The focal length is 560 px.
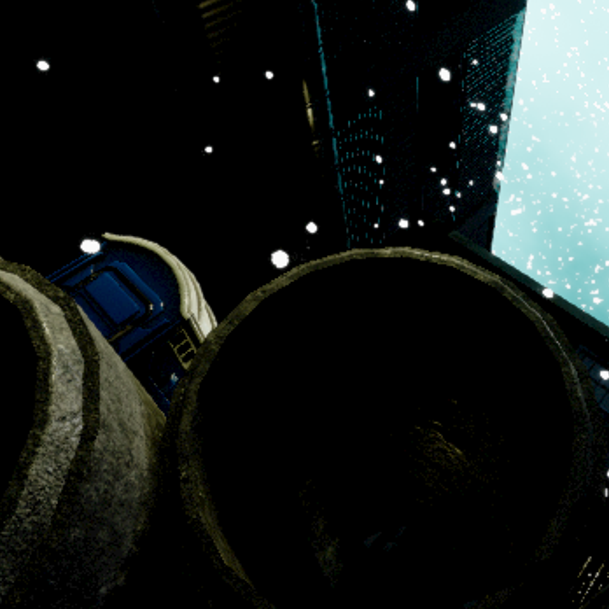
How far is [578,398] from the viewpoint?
2498mm

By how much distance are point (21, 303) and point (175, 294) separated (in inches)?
129

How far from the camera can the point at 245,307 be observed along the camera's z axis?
10.2ft

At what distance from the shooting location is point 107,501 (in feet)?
7.56

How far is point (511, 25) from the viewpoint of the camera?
1413cm

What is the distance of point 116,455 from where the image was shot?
2.36m

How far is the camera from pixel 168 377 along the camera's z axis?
5960mm

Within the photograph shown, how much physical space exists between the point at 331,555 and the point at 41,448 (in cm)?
532

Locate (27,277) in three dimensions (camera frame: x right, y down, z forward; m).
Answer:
(-1.19, -0.15, 2.73)

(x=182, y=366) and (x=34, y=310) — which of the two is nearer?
(x=34, y=310)

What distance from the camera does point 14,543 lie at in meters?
1.99

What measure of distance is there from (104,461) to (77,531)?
0.24 metres

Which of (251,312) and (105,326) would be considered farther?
(105,326)

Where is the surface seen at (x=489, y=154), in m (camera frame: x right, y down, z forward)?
(6.21, -5.05, 17.68)

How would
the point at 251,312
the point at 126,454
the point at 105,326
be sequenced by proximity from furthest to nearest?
the point at 105,326 > the point at 251,312 > the point at 126,454

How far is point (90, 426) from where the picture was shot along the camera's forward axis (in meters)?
2.25

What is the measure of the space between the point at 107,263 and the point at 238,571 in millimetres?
4153

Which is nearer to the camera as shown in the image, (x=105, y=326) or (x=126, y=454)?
(x=126, y=454)

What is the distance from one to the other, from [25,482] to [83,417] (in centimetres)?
28

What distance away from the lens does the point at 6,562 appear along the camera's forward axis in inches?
77.8

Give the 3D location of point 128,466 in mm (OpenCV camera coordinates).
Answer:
(-655, 606, 2456)

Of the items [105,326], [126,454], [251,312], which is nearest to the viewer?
[126,454]

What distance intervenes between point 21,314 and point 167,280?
3.45 metres
